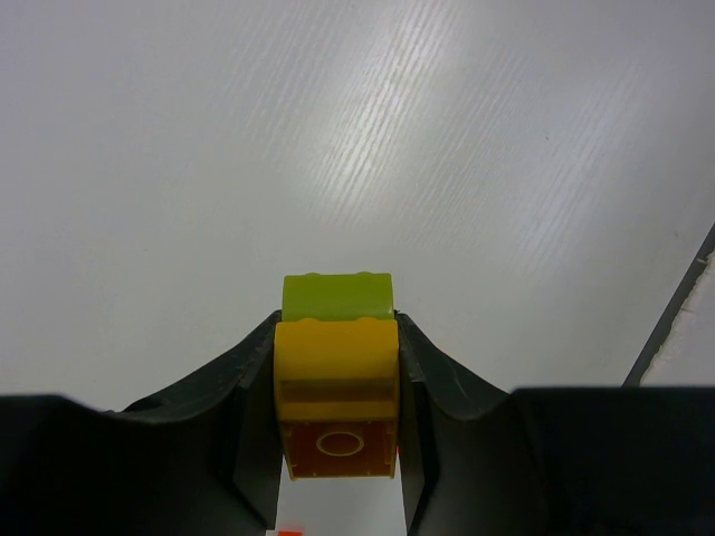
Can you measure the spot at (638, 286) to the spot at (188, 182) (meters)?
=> Best guess: 0.297 metres.
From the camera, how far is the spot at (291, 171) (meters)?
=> Looks like 0.272 metres.
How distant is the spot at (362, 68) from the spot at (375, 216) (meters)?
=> It comes to 0.091 metres.
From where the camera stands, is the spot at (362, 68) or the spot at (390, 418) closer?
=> The spot at (390, 418), it seems.
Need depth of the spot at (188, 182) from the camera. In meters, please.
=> Looks like 0.271 metres.
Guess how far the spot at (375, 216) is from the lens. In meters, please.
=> I'd estimate 0.276 metres.
